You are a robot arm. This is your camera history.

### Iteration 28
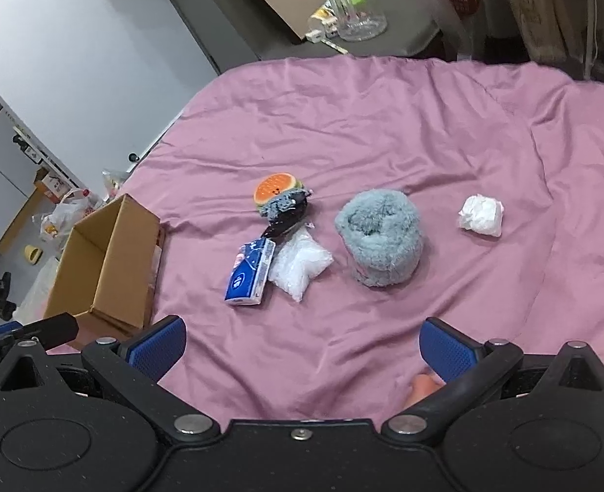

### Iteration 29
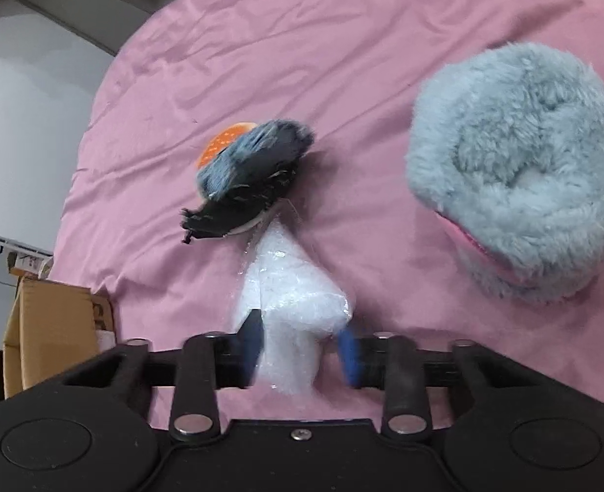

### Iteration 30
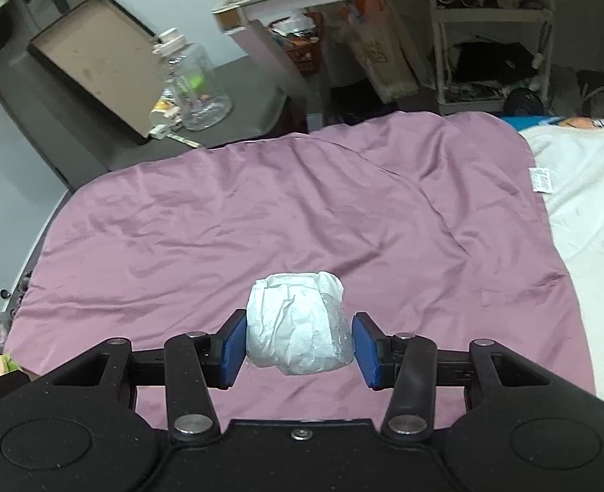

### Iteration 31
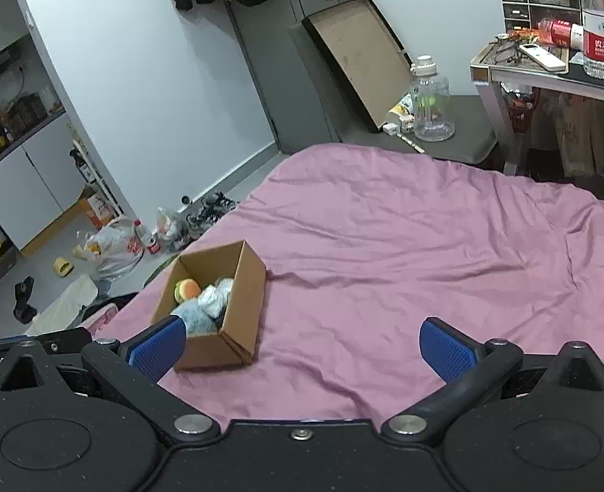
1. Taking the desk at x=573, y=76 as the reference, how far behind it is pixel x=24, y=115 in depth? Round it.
156 centimetres.
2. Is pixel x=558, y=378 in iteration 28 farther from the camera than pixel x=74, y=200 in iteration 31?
Nope.
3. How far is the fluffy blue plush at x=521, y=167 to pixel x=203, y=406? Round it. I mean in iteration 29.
10 centimetres.
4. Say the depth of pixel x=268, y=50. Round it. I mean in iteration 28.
84 centimetres.
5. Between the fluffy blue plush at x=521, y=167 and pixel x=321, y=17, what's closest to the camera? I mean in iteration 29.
The fluffy blue plush at x=521, y=167.
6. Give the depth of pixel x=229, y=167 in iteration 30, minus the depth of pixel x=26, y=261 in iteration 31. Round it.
-159 centimetres.
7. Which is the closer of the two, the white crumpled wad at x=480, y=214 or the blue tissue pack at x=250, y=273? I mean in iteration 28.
The white crumpled wad.
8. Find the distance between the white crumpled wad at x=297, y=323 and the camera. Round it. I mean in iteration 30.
12 centimetres.
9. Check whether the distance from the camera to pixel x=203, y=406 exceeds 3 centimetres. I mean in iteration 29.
Yep.
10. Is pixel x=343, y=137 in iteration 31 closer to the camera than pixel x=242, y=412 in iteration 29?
Nope.
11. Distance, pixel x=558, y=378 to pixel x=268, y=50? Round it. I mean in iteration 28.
95 centimetres.
